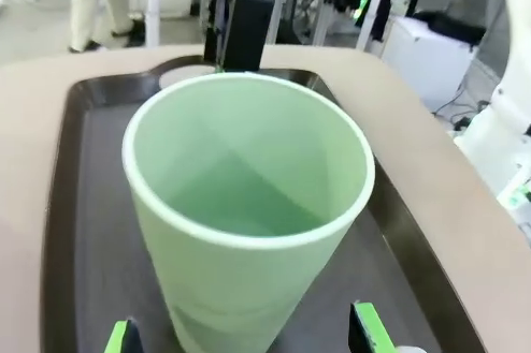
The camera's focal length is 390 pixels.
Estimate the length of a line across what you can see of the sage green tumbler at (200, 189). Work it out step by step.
Physical size ≈ 8.4 cm
Edges: (124, 138), (321, 270)
Apparent size = sqrt((321 - 124)^2 + (270 - 138)^2) = 237 px
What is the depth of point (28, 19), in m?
2.290
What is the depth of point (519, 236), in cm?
36.7
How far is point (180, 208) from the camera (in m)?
0.189
